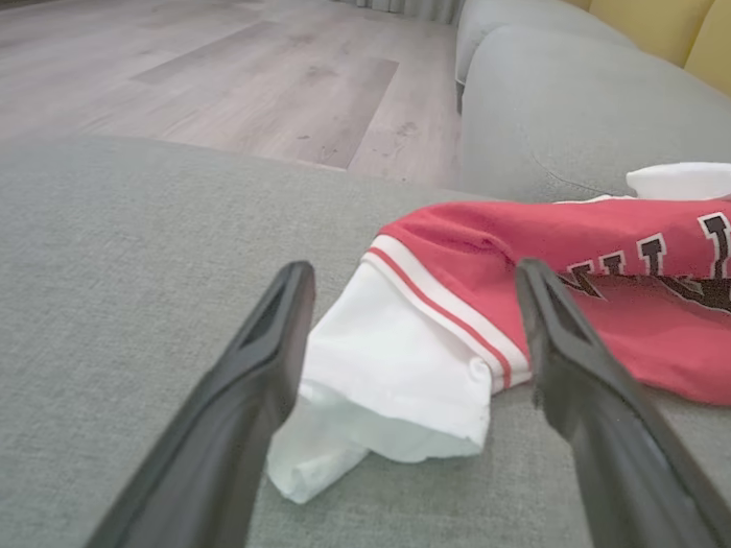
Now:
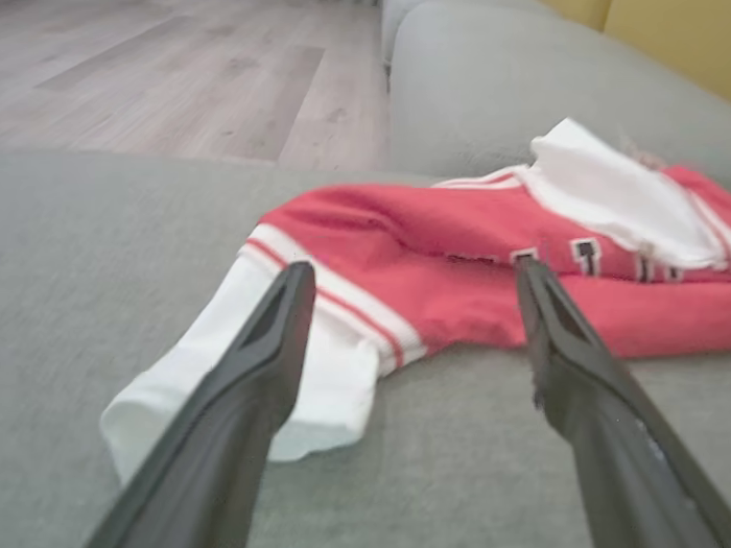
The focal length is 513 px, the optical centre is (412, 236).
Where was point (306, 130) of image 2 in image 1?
[377, 141]
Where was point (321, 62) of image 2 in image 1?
[394, 75]
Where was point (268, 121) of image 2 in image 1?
[341, 129]
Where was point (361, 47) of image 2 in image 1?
[434, 64]
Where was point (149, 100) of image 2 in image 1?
[232, 100]
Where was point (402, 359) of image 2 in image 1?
[510, 380]
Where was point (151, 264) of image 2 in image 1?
[272, 262]
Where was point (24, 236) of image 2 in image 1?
[158, 224]
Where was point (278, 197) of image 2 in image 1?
[381, 210]
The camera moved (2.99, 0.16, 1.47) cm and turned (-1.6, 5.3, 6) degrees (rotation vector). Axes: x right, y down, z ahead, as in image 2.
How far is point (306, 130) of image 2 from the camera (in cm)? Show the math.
Match in image 1: (377, 141)
Lens distortion: small
With the camera's turn undone = (377, 141) rotated by (1.6, -5.3, -6) degrees = (318, 132)
Disparity in x = 318 - 306 = 12 px
Pixels from centre = 318 - 412 = -94 px
Depth = (focal length * move right - pixels from centre * move ahead) / disparity = (513 * 2.99 - (-94) * 1.47) / 12 = (1533.87 - (-138.18)) / 12 = 1672.05 / 12 = 139.3 cm
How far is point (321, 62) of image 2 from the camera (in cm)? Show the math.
Match in image 1: (394, 75)
Lens distortion: small
With the camera's turn undone = (394, 75) rotated by (1.6, -5.3, -6) degrees = (328, 63)
Disparity in x = 328 - 321 = 7 px, too small to triangulate
Depth by eye ≈ 200.0 cm
